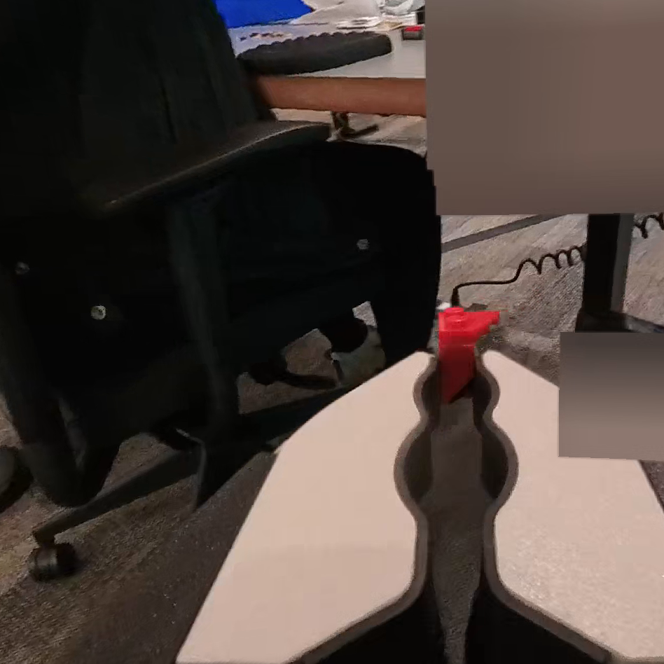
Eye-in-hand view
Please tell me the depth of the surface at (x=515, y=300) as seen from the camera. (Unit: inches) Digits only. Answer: 62.6
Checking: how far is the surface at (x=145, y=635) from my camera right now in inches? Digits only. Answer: 2.7
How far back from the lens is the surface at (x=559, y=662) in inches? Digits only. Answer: 2.3
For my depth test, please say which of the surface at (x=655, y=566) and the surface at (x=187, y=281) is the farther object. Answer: surface at (x=187, y=281)
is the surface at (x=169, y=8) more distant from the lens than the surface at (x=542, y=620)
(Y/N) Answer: Y
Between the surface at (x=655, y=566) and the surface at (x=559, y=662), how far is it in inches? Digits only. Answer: 0.7
